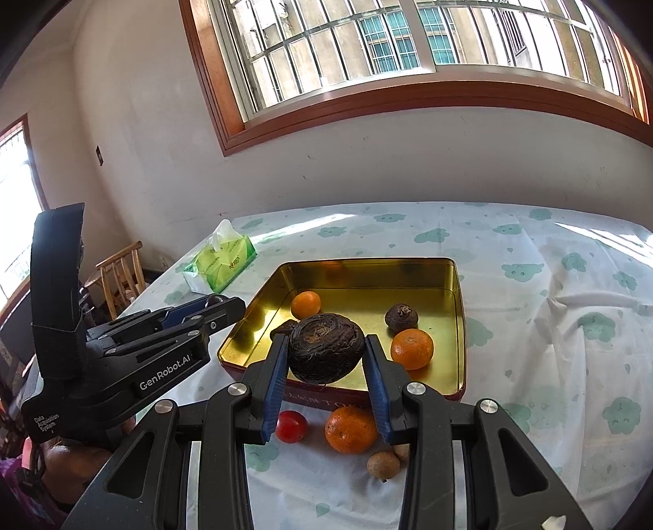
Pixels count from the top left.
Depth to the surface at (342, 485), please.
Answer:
148 mm.
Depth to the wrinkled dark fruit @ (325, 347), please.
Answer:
105 mm.
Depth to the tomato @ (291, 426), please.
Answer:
183 mm.
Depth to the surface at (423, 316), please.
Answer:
274 mm.
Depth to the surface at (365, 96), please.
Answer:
515 mm.
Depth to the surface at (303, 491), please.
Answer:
148 mm.
